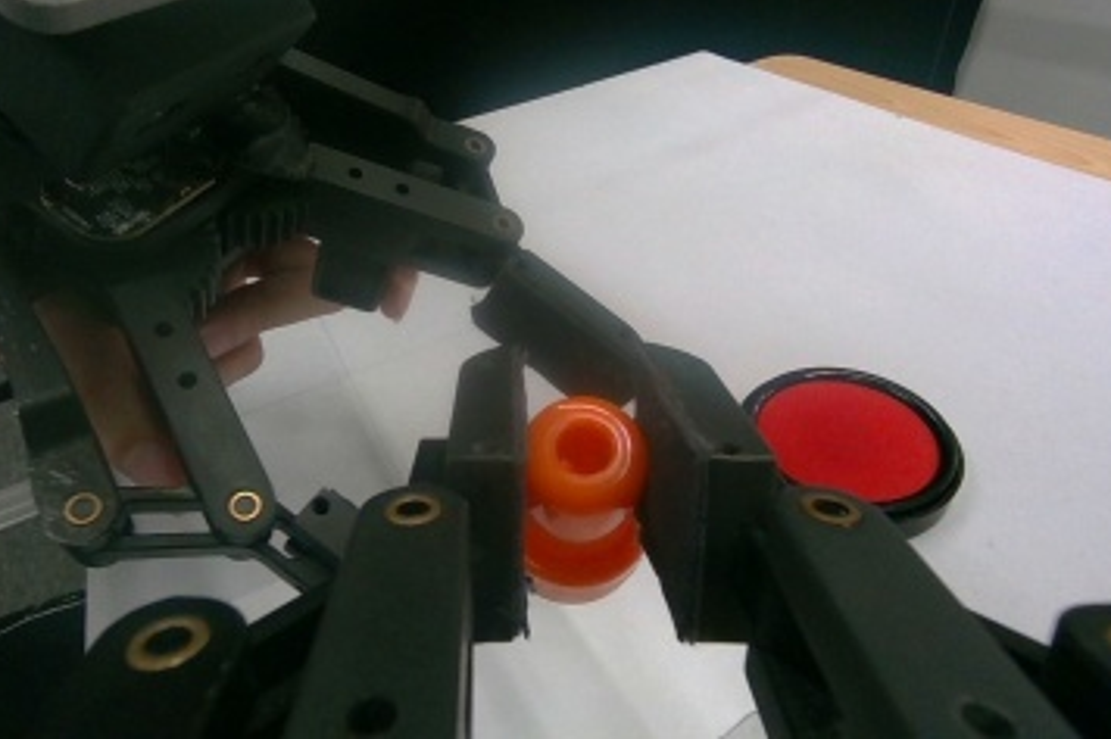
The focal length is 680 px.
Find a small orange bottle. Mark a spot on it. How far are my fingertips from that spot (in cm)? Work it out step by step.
Where the fingertips would meet: at (573, 403), depth ~ 11.2 cm
Small orange bottle: at (588, 444), depth ~ 9.4 cm
Forward = object depth - fingertip depth = 9.4 - 11.2 = -1.8 cm
Right of the fingertips ~ 0.1 cm
Down from the fingertips ~ 0.5 cm
Total distance = sqrt(forward**2 + right**2 + down**2) = sqrt((-1.8)**2 + 0.1**2 + 0.5**2) = 1.9 cm
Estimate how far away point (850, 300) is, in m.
0.30
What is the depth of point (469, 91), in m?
0.66
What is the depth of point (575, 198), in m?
0.40
